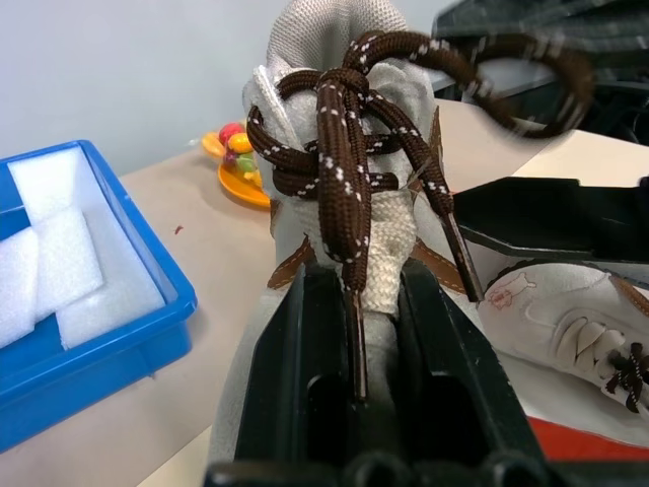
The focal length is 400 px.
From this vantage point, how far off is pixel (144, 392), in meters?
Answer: 0.278m
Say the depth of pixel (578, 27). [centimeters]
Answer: 7.3cm
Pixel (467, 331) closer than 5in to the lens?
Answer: yes
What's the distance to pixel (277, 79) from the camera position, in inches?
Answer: 3.8in
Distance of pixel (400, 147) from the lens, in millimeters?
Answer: 90mm
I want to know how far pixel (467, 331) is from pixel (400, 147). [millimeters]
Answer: 43mm
